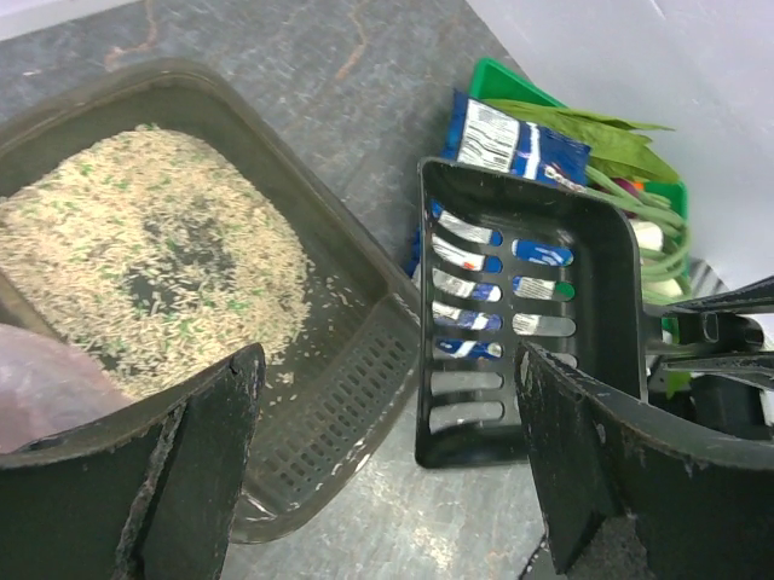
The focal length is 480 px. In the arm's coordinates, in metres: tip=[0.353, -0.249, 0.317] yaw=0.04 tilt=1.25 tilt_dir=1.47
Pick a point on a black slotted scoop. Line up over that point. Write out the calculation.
Black slotted scoop: pixel (573, 302)
Going straight down, the gripper lands at: (259, 426)
Offset right in the image ~ 0.090 m
Offset up in the image ~ 0.031 m
Image right, in the arm's axes = (cos(yaw), sin(yaw)) = (cos(0.04), sin(0.04)) = (0.999, 0.040)
Image up, in the arm's axes = (-sin(yaw), cos(yaw)) = (-0.040, 0.999)
Move = offset right * image right + offset up * image up = 0.090 * (0.999, 0.040) + 0.031 * (-0.040, 0.999) = (0.089, 0.035) m
Target = tip + move = (0.353, -0.249) + (0.089, 0.035) = (0.442, -0.214) m
Distance to move = sqrt(0.089**2 + 0.035**2) = 0.096 m
Lined up before the move (within 0.02 m)? 0.096 >= 0.02, so no
